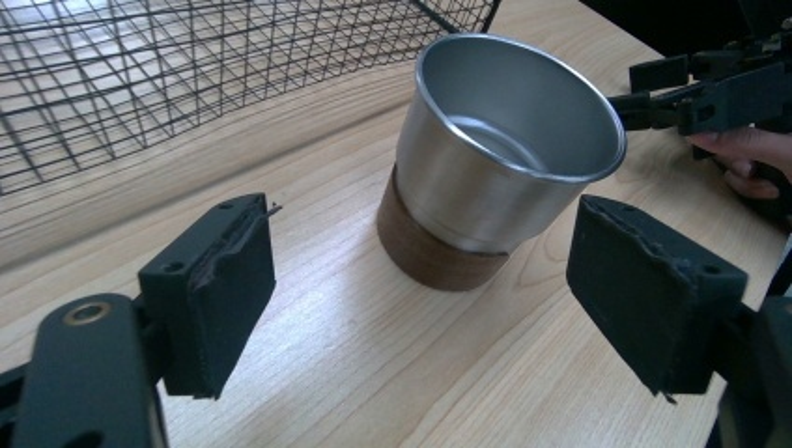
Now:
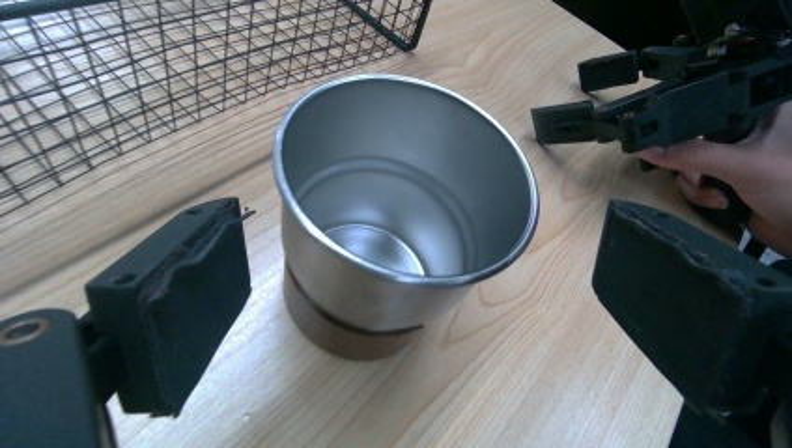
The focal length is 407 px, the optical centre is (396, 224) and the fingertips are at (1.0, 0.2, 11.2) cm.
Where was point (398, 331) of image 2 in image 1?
[490, 254]
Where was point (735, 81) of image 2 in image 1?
[789, 71]
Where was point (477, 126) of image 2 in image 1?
[568, 84]
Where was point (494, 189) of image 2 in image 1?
[577, 140]
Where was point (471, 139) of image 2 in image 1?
[560, 96]
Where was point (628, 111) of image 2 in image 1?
[686, 97]
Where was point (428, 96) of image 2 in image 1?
[525, 57]
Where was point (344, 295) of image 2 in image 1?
[461, 201]
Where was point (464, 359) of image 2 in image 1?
[534, 301]
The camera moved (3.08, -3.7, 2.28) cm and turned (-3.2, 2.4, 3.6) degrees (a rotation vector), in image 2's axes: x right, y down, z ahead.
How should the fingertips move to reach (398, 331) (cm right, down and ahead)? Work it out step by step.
Same point in image 1: (490, 254)
Lens distortion: small
Corrected for the turn = (490, 254) rotated by (3.2, -2.4, -3.6) degrees = (473, 226)
Parallax in y = 226 - 331 = -105 px
Pixels from centre = 226 - 224 = 2 px
Depth = (focal length * move down - pixels from centre * move ahead) / parallax = (407 * (-3.7) - 2 * 2.28) / (-105) = (-1505.9 - 4.56) / (-105) = -1510.46 / (-105) = 14.4 cm
Right of the camera = (x - centre x) * depth / focal length = (398 - 396) * 14.4 / 407 = 0.1 cm
Down from the camera = (y - centre y) * depth / focal length = (331 - 224) * 14.4 / 407 = 3.8 cm
From the fingertips = (right, down, depth) - fingertips = (0.1, 3.8, 14.4) - (1.0, 0.2, 11.2) = (-0.9, 3.6, 3.2) cm
Between the fingers? no
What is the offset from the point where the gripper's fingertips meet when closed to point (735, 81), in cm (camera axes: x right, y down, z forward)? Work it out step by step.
Same point in image 1: (789, 71)
Lens distortion: small
Corrected for the turn = (789, 71) rotated by (3.2, -2.4, -3.6) degrees = (755, 27)
Parallax in y = 27 - 81 = -54 px
Pixels from centre = 27 - 224 = -197 px
Depth = (focal length * move down - pixels from centre * move ahead) / parallax = (407 * (-3.7) - (-197) * 2.28) / (-54) = (-1505.9 - (-449.16)) / (-54) = -1056.74 / (-54) = 19.6 cm
Right of the camera: about 16.5 cm
Down from the camera: about -7.0 cm
From the fingertips = (right, down, depth) - fingertips = (16.5, -7.0, 19.6) - (1.0, 0.2, 11.2) = (15.5, -7.2, 8.4) cm
Between the fingers? no
